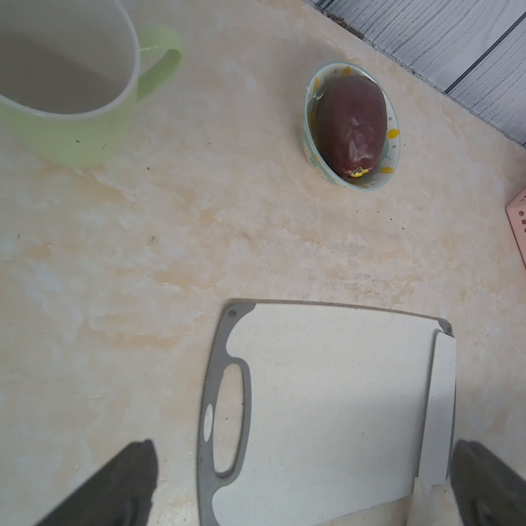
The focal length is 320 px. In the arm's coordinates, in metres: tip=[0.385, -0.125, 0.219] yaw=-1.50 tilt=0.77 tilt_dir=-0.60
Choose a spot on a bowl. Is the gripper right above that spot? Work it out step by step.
Bowl: at (376, 177)
Spot straight below the gripper: (169, 353)
Error right in the image ~ 0.195 m
Error up in the image ~ 0.162 m
Image right, in the arm's axes = (cos(yaw), sin(yaw)) = (cos(-1.50), sin(-1.50)) = (0.071, -0.997)
Image up, in the arm's axes = (-sin(yaw), cos(yaw)) = (0.997, 0.071)
Move = error right * image right + error up * image up = 0.195 * (0.071, -0.997) + 0.162 * (0.997, 0.071) = (0.175, -0.183) m
Goal = tip + move = (0.385, -0.125) + (0.175, -0.183) = (0.560, -0.308) m
Distance to move = sqrt(0.175**2 + (-0.183)**2) = 0.253 m
Lined up (within 0.02 m)? 0.253 >= 0.02, so no
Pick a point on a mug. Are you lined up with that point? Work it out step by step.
Mug: at (32, 31)
Spot straight below the gripper: (169, 353)
Error right in the image ~ -0.092 m
Error up in the image ~ 0.186 m
Image right, in the arm's axes = (cos(yaw), sin(yaw)) = (cos(-1.50), sin(-1.50)) = (0.071, -0.997)
Image up, in the arm's axes = (-sin(yaw), cos(yaw)) = (0.997, 0.071)
Move = error right * image right + error up * image up = -0.092 * (0.071, -0.997) + 0.186 * (0.997, 0.071) = (0.179, 0.105) m
Goal = tip + move = (0.385, -0.125) + (0.179, 0.105) = (0.564, -0.020) m
Distance to move = sqrt(0.179**2 + 0.105**2) = 0.208 m
Lined up (within 0.02 m)? 0.208 >= 0.02, so no
